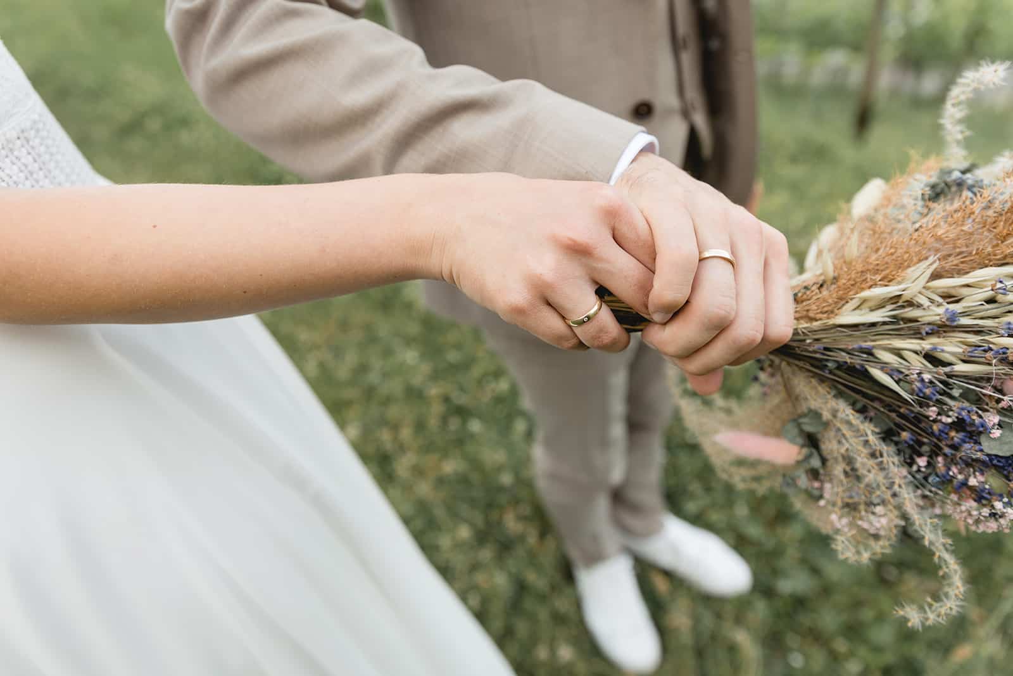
Is the white sneaker near (x=694, y=557) more than 0.7 feet in width? True or false? false
